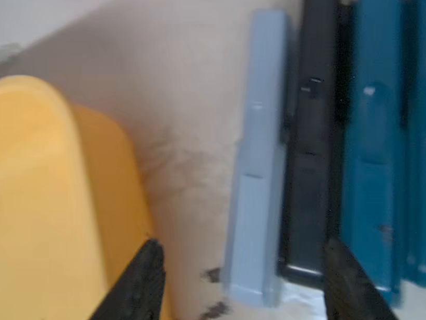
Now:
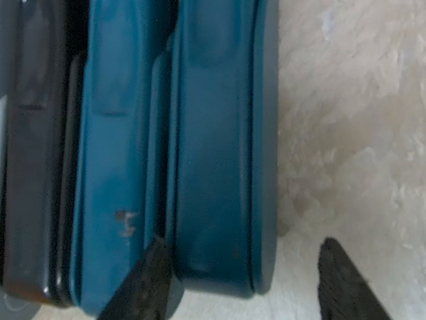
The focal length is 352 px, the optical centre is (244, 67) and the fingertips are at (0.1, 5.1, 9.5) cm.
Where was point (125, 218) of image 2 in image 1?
[386, 231]
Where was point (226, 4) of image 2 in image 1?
out of view
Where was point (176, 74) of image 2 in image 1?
[413, 142]
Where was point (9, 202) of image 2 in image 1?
[293, 214]
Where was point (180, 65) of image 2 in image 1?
[418, 137]
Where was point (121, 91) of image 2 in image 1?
[382, 149]
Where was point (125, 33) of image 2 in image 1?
[385, 115]
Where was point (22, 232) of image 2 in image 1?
[304, 235]
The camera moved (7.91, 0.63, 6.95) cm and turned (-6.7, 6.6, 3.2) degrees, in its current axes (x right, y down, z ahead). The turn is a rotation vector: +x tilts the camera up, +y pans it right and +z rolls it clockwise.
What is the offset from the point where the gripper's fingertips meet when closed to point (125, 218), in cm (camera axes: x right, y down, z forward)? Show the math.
Match in image 1: (386, 231)
Lens distortion: small
Without the rotation = (386, 231) rotated by (6.7, -6.6, -3.2) degrees = (343, 172)
Disparity in x = 343 - 125 = 218 px
Pixels from centre = 343 - 244 = 99 px
Depth = (focal length × move right - pixels from centre × move ahead) / disparity = (352 × 7.91 - 99 × 6.95) / 218 = (2784.32 - 688.05) / 218 = 2096.27 / 218 = 9.6 cm
Right of the camera ≈ -3.2 cm
Down from the camera ≈ 3.8 cm
Offset = (right, down, depth) - fingertips = (-3.2, 3.8, 9.6) - (0.1, 5.1, 9.5) = (-3.3, -1.3, 0.1) cm
Between the fingers? maybe
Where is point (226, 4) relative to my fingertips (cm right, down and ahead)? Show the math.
Match in image 1: out of view, so can't triangulate
Depth by eye ≈ 9.6 cm
Right of the camera = (x - centre x) × depth / focal length = (226 - 244) × 9.6 / 352 = -0.5 cm
Down from the camera = (y - centre y) × depth / focal length = (4 - 67) × 9.6 / 352 = -1.7 cm
Offset = (right, down, depth) - fingertips = (-0.5, -1.7, 9.6) - (0.1, 5.1, 9.5) = (-0.6, -6.8, 0.1) cm
Between the fingers? no
